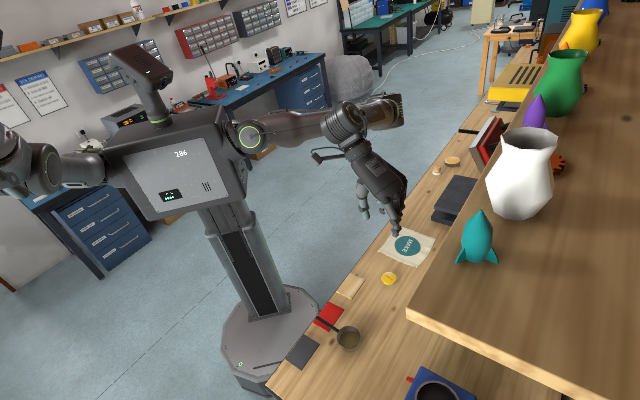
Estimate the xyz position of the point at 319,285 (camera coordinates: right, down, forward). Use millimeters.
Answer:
(-4, 609, 2288)

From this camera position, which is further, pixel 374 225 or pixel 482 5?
pixel 482 5

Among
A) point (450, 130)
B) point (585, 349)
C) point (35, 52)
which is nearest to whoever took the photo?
point (585, 349)

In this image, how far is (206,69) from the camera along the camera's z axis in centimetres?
377.6

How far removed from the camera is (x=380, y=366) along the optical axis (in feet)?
3.22

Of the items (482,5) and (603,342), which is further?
(482,5)

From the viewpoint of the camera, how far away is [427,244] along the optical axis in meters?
1.33

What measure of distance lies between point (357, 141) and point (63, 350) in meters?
2.71

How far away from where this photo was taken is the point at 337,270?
7.763ft

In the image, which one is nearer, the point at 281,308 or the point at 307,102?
the point at 281,308

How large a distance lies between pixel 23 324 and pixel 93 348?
81.8cm

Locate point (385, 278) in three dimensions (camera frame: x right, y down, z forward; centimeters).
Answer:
(24.9, 29.9, 122.4)

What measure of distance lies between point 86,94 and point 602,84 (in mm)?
3599

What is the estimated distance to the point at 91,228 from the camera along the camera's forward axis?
2615 mm

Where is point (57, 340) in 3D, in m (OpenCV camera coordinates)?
(-1.904, 1.019, 2.331)

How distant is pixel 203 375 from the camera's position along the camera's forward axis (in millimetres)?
1921

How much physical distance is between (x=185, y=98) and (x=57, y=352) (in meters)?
2.65

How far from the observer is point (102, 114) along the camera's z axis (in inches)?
120.35

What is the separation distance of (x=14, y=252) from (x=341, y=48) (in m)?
5.23

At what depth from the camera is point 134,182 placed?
1029mm

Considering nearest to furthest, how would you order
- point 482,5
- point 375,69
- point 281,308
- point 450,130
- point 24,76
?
point 281,308
point 24,76
point 450,130
point 375,69
point 482,5

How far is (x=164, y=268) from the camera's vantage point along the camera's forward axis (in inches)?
107.45

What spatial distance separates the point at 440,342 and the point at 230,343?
1.20 metres
